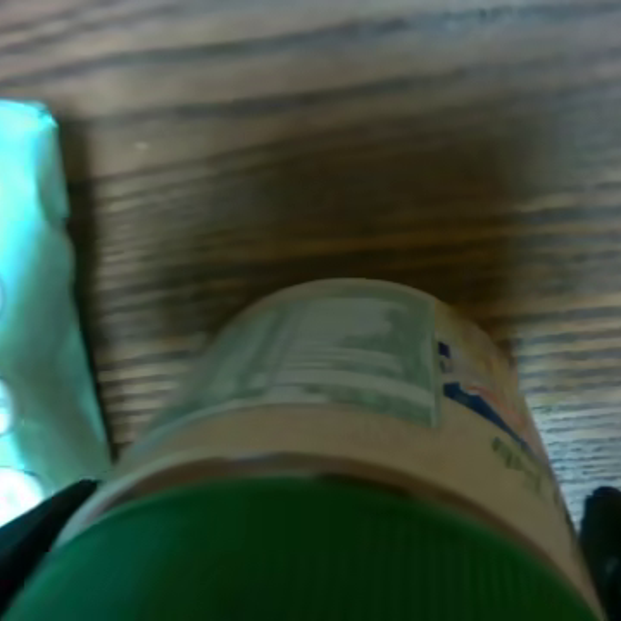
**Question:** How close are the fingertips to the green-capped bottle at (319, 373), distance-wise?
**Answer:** 4.0 centimeters

